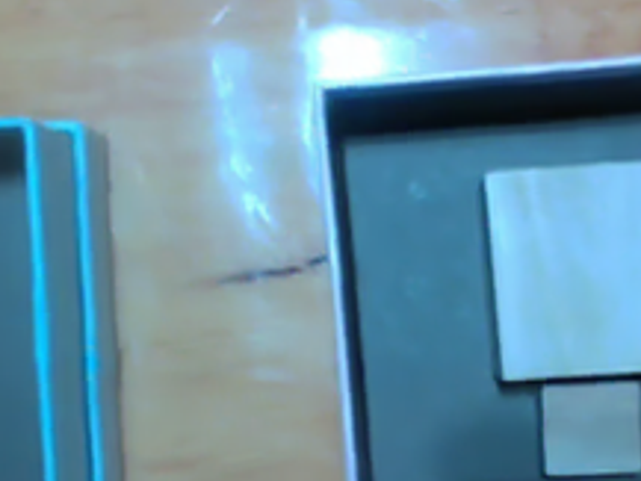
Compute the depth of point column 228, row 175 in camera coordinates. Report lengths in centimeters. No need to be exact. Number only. 45
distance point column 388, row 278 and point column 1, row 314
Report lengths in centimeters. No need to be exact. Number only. 13
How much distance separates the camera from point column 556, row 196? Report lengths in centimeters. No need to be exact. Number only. 38
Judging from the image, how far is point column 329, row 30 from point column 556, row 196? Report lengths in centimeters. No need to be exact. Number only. 11
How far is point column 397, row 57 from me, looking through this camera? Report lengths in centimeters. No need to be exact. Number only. 45
